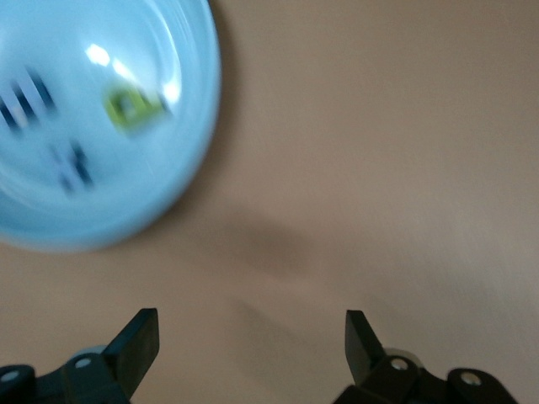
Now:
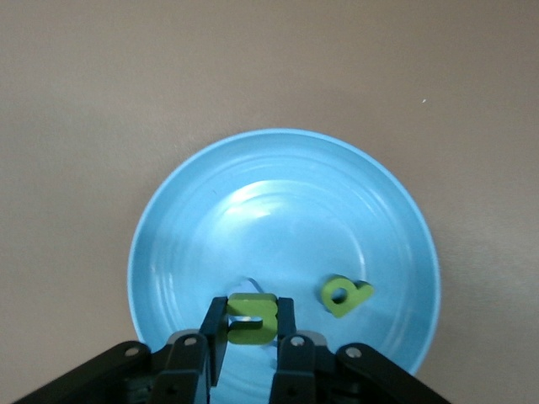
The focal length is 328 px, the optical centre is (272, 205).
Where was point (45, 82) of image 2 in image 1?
out of view
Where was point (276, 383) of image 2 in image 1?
on the gripper
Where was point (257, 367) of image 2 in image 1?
[33, 180]
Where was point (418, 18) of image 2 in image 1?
out of view
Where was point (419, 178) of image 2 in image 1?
out of view
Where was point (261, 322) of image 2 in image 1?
moved
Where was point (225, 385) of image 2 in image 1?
out of view
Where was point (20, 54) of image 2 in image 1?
out of view
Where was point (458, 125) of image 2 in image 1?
out of view
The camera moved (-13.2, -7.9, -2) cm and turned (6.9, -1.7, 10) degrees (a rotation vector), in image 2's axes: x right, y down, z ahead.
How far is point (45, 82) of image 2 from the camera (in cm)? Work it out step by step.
Same point in image 1: out of view, so can't triangulate
Depth ~ 24.6 cm
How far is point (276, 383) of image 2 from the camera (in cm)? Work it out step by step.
Same point in image 1: it moves with the camera, so can't triangulate
Depth ~ 8.8 cm
